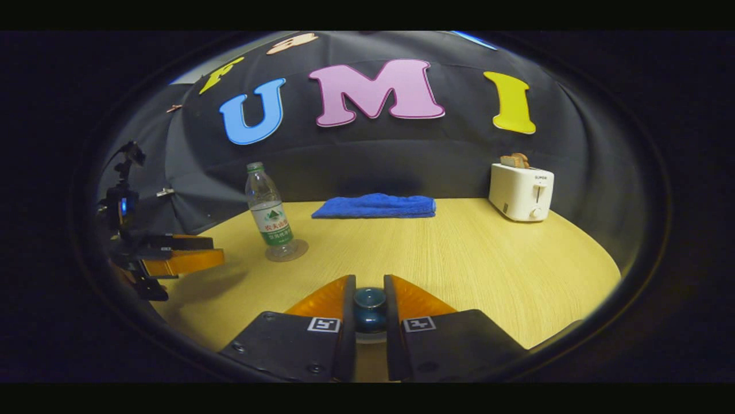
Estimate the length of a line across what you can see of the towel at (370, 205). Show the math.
Physical size ≈ 39.0 cm
Opposite edges: (321, 206), (436, 205)
Apparent size = sqrt((436 - 321)^2 + (206 - 205)^2) = 115 px
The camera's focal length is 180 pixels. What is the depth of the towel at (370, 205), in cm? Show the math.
Distance from the camera = focal length * physical size / apparent size = 180 * 39.0 / 115 = 61.0 cm
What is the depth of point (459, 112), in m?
0.44
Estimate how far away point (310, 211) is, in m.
0.65
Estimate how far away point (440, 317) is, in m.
0.07
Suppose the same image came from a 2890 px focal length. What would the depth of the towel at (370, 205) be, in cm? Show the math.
Distance from the camera = focal length * physical size / apparent size = 2890 * 39.0 / 115 = 980.1 cm
